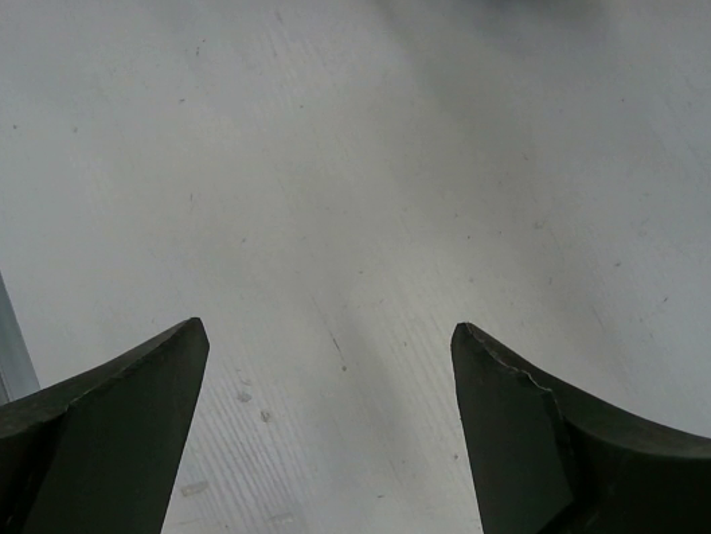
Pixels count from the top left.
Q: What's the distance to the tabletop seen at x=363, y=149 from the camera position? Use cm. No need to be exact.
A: 30 cm
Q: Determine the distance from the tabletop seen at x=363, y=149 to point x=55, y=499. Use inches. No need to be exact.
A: 10 in
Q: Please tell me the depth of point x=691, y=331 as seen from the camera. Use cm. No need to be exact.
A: 28 cm
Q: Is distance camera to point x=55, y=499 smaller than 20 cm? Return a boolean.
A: true
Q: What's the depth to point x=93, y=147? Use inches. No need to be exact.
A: 12 in
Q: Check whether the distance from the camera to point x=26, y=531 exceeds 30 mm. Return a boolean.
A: true
